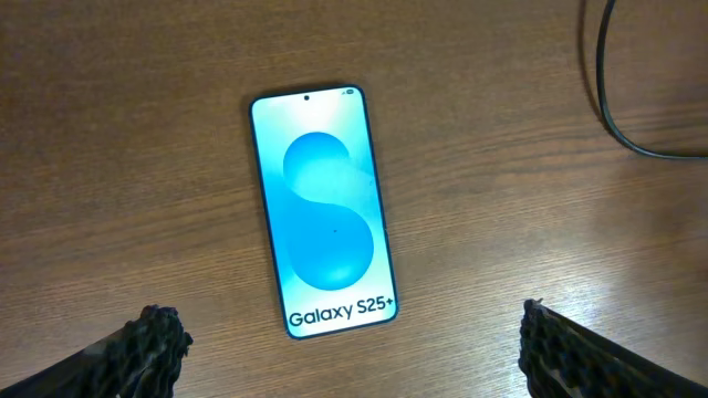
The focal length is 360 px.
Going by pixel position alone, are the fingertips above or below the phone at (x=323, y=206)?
below
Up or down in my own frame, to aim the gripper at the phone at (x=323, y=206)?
down
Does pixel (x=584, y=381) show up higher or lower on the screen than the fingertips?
lower
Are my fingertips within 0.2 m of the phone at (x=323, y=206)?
yes
